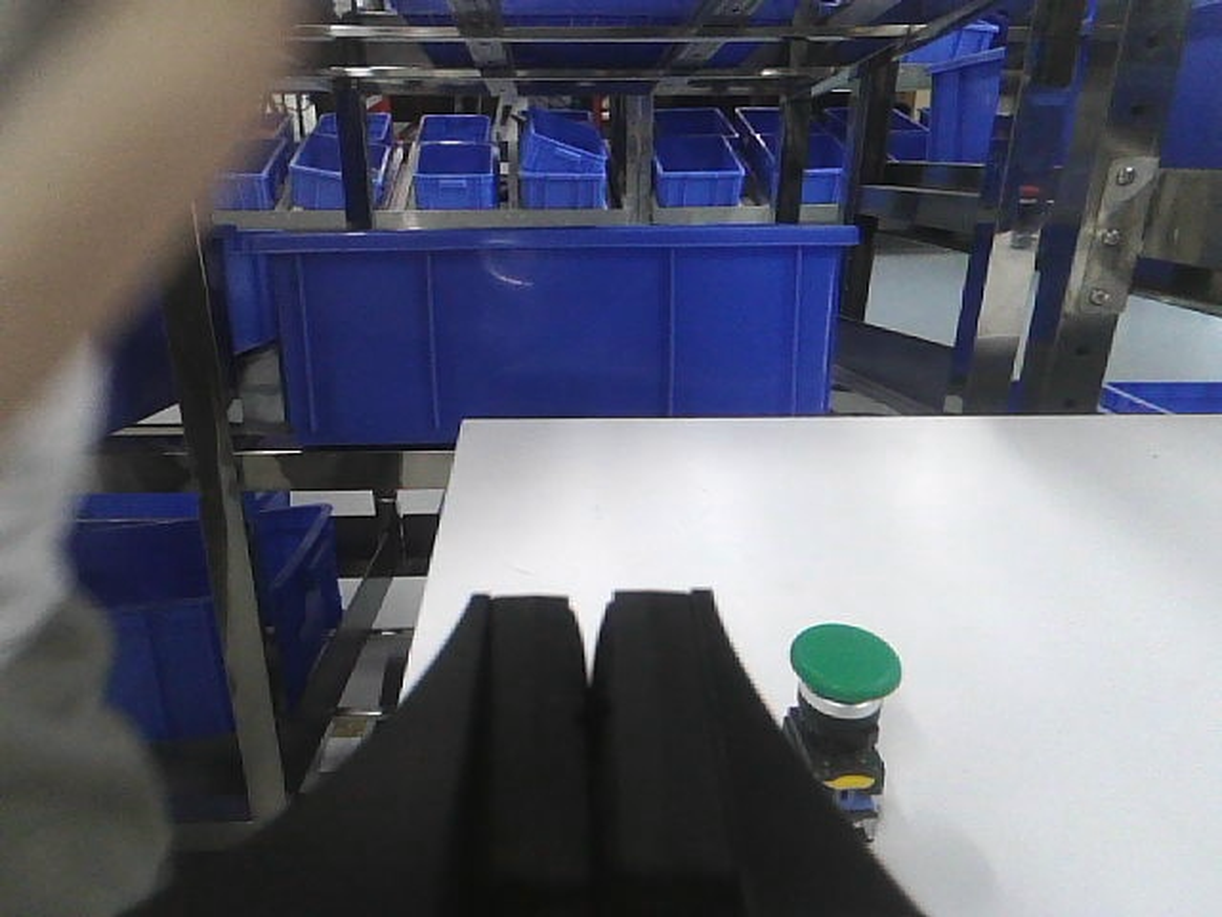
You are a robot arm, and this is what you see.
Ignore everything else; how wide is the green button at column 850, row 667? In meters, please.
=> 0.036 m
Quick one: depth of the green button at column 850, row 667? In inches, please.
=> 12.8 in
